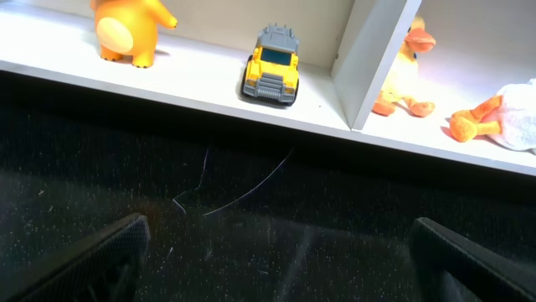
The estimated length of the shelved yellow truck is 0.08 meters.
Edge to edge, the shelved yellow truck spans 0.05 meters.
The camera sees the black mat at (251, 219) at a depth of 0.30 meters.
